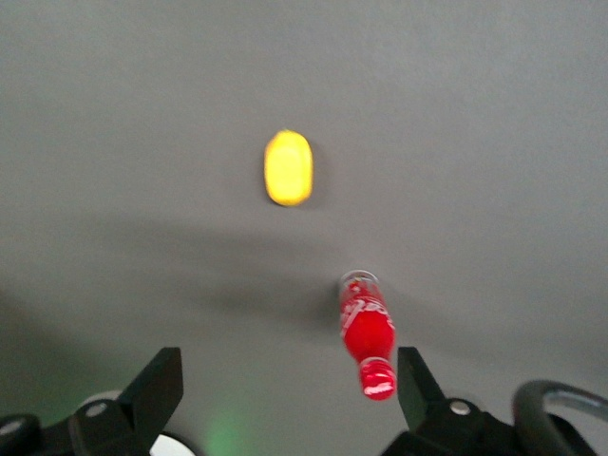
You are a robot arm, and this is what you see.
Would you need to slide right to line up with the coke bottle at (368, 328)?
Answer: Yes
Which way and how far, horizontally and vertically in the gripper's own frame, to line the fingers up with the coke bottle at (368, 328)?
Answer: Right by 63 mm; down by 58 mm
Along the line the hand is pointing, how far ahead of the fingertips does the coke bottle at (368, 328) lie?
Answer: 169 mm
